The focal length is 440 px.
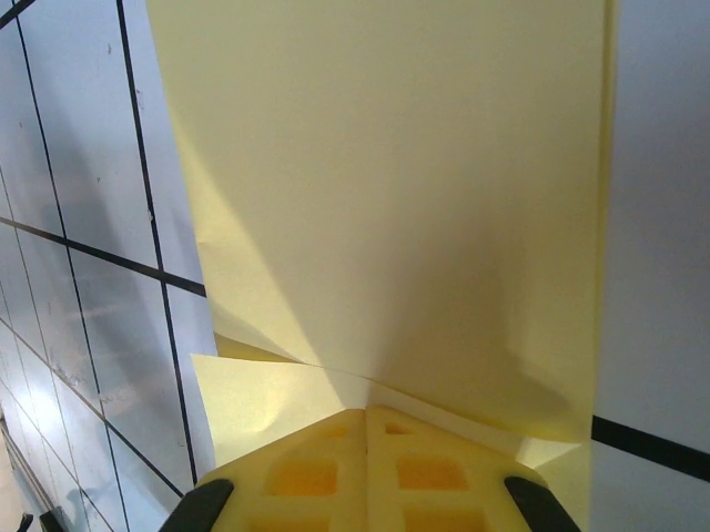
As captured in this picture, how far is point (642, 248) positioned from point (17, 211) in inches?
12.63

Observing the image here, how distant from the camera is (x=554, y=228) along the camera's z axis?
0.061m

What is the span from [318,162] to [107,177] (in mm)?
112

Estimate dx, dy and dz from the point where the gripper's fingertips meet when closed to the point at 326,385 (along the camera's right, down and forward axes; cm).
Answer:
(-0.9, -0.8, 0.8)

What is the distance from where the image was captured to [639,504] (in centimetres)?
6.2

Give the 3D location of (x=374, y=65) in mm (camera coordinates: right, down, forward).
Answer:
(3, -35, 74)

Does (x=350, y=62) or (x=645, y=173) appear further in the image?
(x=350, y=62)

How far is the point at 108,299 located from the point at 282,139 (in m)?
0.139

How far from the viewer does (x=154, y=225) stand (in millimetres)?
143

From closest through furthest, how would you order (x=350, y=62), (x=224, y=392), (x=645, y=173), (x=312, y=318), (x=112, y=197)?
1. (x=645, y=173)
2. (x=350, y=62)
3. (x=312, y=318)
4. (x=224, y=392)
5. (x=112, y=197)

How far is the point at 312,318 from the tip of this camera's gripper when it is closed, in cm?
2.7

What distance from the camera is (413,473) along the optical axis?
72 mm

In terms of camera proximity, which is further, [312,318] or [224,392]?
[224,392]

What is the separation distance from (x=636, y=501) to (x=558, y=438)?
12mm

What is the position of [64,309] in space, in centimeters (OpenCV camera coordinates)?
(-16.2, 2.2, 24.2)

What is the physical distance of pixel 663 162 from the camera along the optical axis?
51mm

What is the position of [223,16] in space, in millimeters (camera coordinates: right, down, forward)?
(-29, -57, 96)

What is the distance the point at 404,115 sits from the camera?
72 mm

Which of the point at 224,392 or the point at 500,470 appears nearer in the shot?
the point at 500,470

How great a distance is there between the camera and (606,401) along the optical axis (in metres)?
0.061

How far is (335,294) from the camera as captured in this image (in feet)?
0.305

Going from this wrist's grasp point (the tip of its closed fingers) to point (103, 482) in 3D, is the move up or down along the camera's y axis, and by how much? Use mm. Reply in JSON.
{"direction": "down", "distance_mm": 101}

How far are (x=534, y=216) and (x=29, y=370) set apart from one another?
0.430m

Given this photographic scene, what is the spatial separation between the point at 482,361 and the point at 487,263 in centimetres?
1.7

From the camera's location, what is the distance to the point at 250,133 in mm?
99

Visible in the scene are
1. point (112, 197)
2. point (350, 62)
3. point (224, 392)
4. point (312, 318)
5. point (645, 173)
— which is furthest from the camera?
point (112, 197)

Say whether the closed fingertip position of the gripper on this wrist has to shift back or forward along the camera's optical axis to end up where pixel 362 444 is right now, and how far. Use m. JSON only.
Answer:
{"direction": "back", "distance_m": 0.019}
